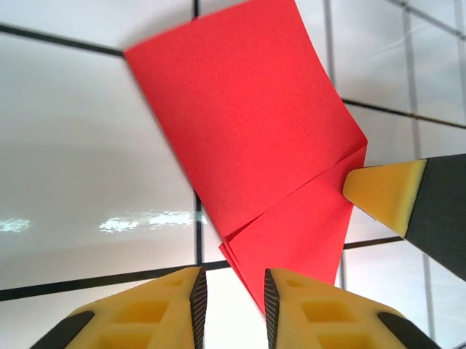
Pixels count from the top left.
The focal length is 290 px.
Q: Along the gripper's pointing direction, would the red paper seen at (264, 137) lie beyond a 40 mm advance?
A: yep
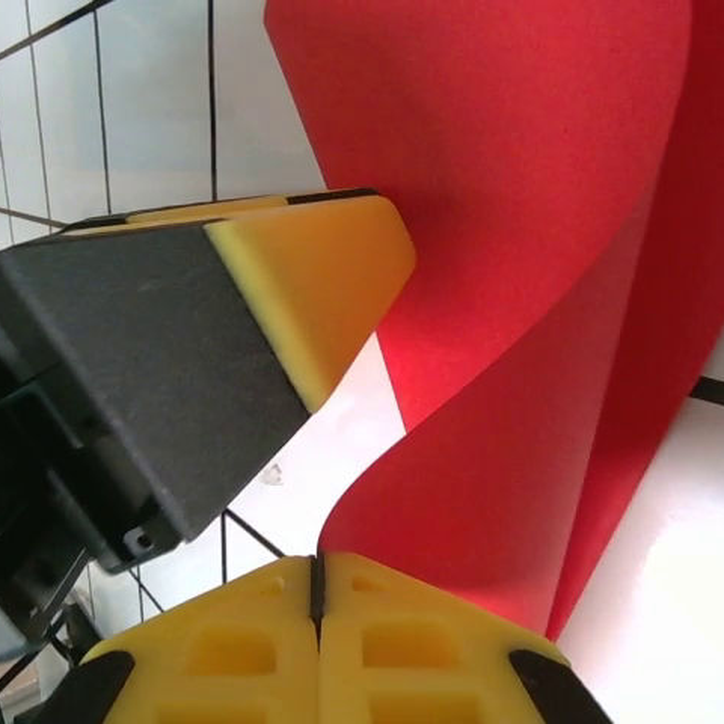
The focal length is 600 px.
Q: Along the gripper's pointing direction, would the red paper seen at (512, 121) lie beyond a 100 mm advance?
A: nope
